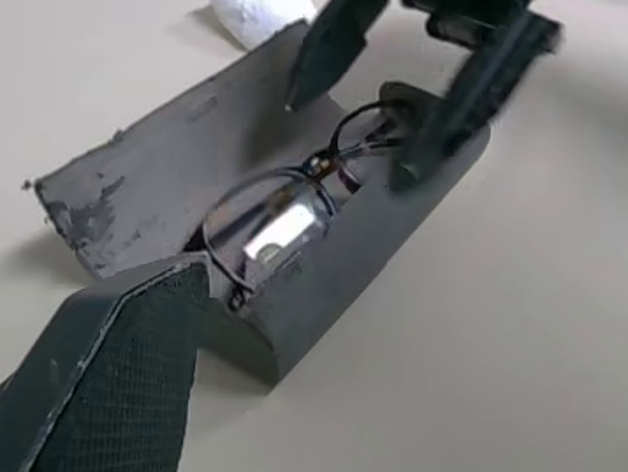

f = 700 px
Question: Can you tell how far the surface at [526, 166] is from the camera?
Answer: Approx. 30.9cm

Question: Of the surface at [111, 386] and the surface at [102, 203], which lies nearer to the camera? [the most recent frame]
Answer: The surface at [111, 386]

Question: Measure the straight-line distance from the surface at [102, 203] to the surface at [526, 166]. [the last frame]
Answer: Approx. 18.1cm

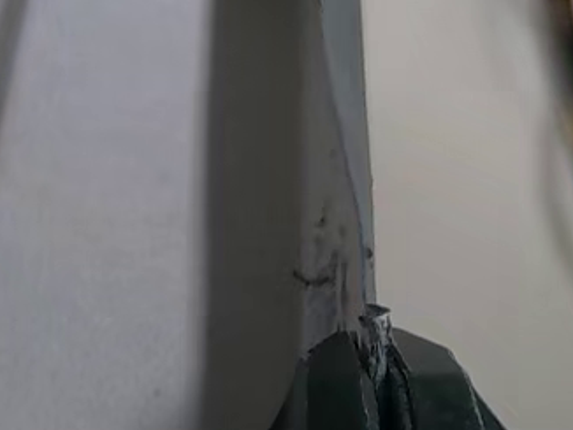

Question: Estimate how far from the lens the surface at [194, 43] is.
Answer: Approx. 15.1cm

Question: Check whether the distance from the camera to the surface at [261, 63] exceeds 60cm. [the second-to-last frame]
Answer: Nope

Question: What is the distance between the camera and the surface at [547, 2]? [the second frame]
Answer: Approx. 17.2cm

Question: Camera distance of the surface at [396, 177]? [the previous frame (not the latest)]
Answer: Approx. 25.7cm

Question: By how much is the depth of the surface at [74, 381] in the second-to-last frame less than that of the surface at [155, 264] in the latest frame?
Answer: 5.7cm

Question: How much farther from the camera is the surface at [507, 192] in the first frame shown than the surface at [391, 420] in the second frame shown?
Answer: 22.6cm

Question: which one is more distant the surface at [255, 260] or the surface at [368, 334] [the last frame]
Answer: The surface at [255, 260]

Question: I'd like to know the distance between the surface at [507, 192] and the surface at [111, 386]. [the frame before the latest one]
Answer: Approx. 25.0cm

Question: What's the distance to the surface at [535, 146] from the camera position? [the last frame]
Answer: Approx. 15.7cm

